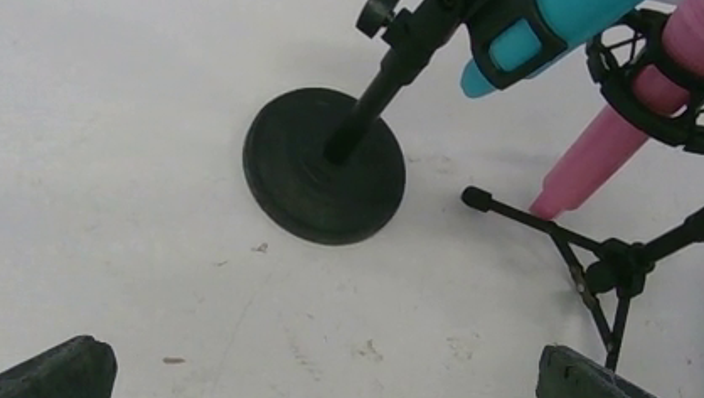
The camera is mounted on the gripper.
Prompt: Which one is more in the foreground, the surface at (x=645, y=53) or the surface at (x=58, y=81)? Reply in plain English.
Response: Out of the surface at (x=645, y=53) and the surface at (x=58, y=81), closest to the camera is the surface at (x=645, y=53).

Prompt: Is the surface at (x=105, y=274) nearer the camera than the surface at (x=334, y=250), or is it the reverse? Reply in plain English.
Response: Comparing the surface at (x=105, y=274) with the surface at (x=334, y=250), the nearer to the camera is the surface at (x=105, y=274).

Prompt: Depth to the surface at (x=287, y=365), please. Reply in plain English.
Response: The z-distance from the camera to the surface at (x=287, y=365) is 44.1 centimetres.

